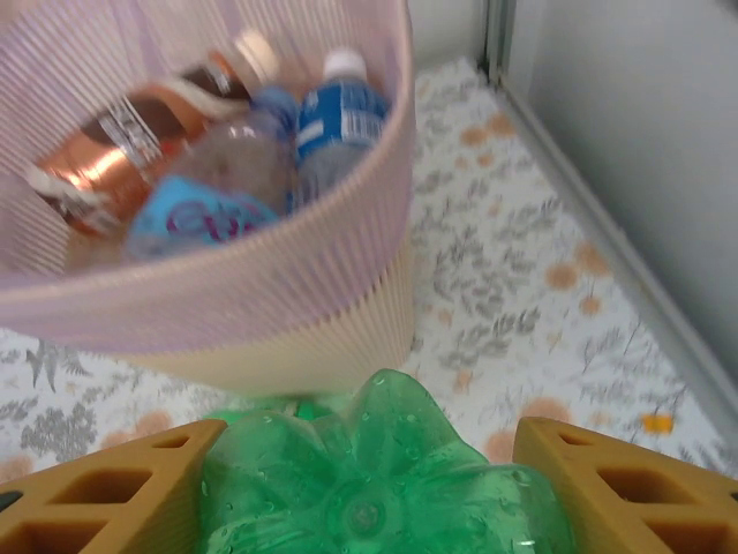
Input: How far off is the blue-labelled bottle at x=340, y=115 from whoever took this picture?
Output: Approximately 10.5 inches.
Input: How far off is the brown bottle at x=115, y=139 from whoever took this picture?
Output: Approximately 10.2 inches.
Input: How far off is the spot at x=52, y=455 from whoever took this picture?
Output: Approximately 17.6 inches.
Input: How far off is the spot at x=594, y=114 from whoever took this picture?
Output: Approximately 22.9 inches.
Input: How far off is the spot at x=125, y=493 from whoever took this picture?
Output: Approximately 2.8 inches.
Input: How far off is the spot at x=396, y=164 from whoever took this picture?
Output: Approximately 6.7 inches.
